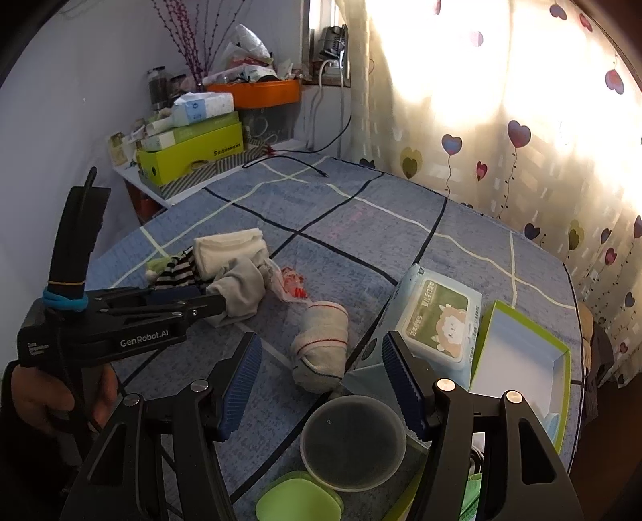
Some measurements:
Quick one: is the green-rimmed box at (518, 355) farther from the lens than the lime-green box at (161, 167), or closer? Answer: closer
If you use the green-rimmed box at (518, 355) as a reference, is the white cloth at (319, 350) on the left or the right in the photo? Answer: left
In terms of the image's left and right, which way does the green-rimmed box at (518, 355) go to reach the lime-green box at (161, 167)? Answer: left
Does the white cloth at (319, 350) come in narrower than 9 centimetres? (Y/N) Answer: Y
